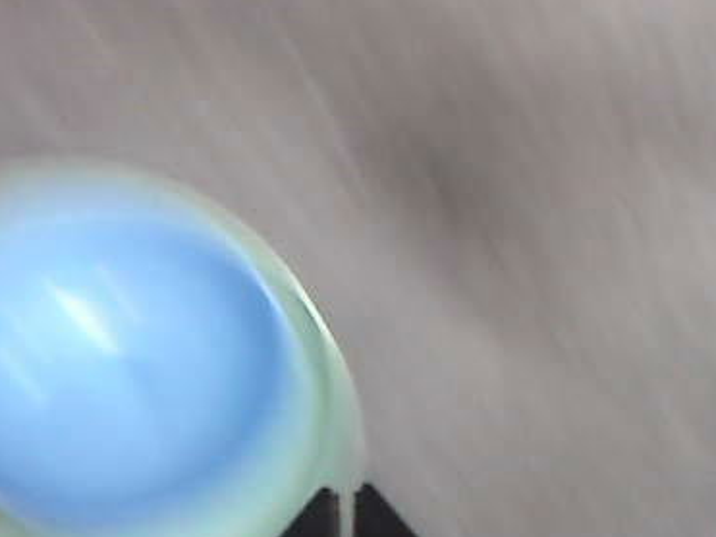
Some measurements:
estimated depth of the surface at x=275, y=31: 0.544 metres
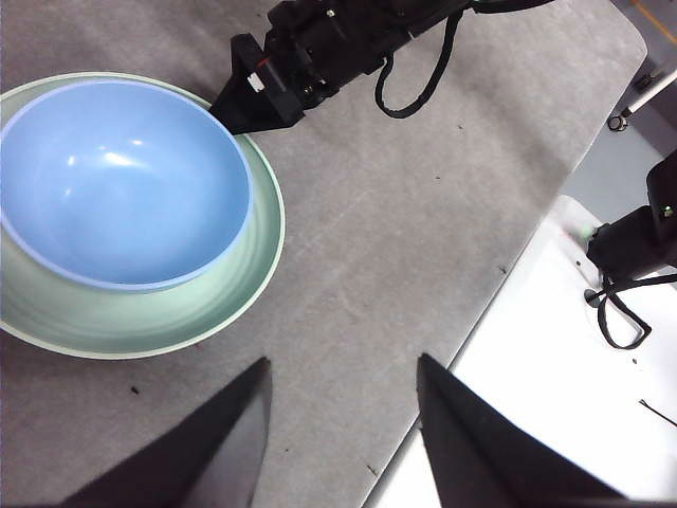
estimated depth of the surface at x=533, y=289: 0.449 metres
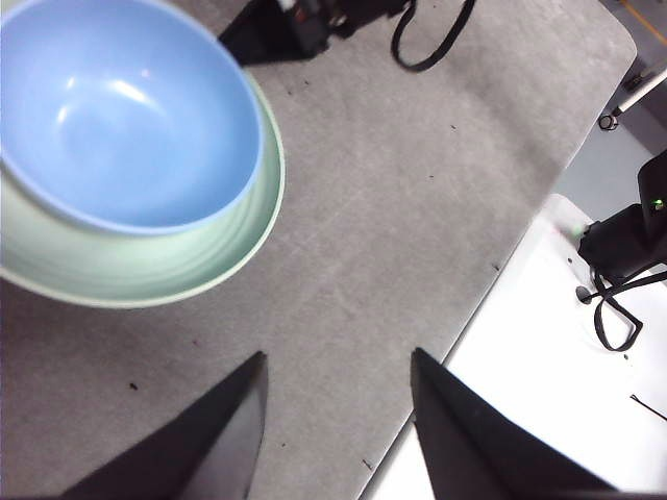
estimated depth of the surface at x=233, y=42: 0.326 metres
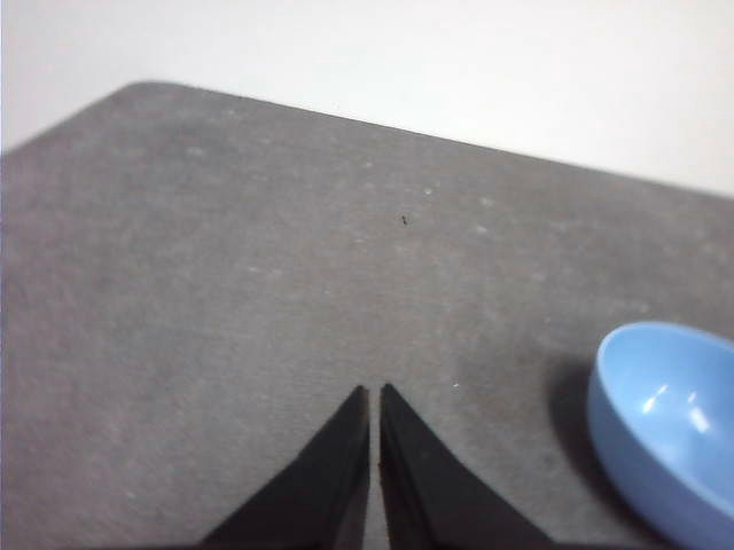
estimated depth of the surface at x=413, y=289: 0.384 metres
